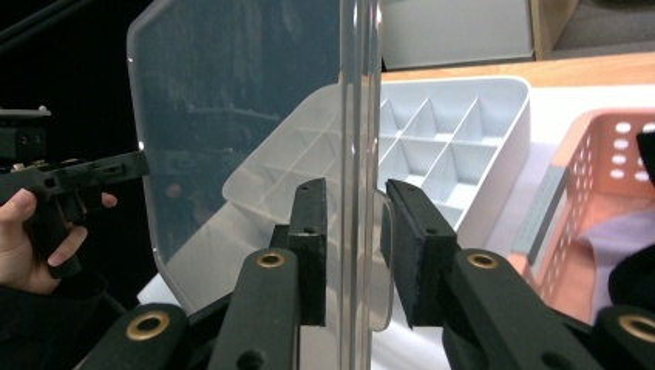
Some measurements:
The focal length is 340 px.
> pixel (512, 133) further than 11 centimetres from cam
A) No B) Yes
B
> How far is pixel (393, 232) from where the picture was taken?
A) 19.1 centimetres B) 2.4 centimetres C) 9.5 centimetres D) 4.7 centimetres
C
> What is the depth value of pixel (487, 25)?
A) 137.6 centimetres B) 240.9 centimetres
A
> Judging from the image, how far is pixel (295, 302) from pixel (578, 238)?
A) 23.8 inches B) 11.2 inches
B
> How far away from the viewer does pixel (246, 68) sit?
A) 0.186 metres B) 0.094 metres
A
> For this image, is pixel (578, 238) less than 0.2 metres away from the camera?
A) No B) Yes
A
